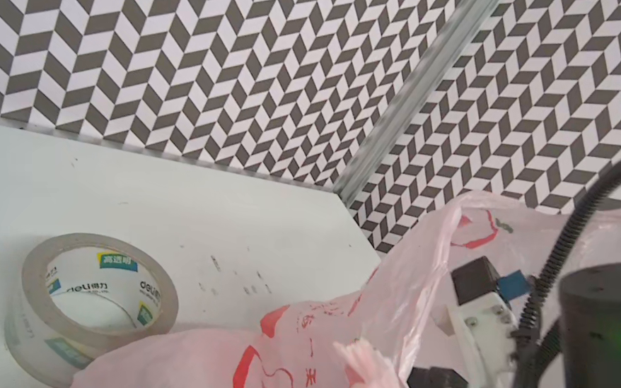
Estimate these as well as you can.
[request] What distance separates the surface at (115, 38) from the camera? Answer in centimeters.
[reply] Maybe 50.9 cm.
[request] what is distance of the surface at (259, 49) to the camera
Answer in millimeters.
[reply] Its depth is about 598 mm.
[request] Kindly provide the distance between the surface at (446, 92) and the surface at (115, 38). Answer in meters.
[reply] It's about 0.468 m.
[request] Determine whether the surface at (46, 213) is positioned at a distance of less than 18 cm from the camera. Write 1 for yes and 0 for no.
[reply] 0
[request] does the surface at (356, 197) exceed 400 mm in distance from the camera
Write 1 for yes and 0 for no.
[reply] 1
